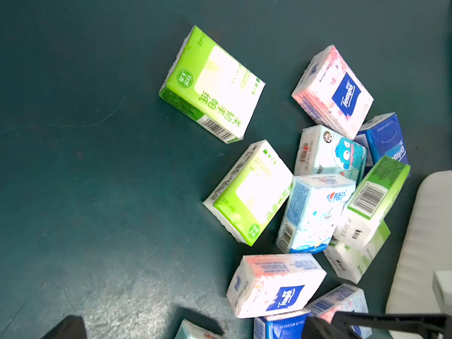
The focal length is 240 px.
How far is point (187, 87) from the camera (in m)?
0.178
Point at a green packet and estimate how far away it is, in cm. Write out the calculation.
Pixel: (211, 87)
Edges: (175, 59), (252, 113)
Size in pixels = √((252 − 175)² + (113 − 59)²) = 94 px
Real size ≈ 7.1 cm
Distance = focal length × real size ÷ size in pixels = 240 × 7.1 ÷ 94 = 18.1 cm
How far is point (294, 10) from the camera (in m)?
0.238
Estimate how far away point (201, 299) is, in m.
0.218
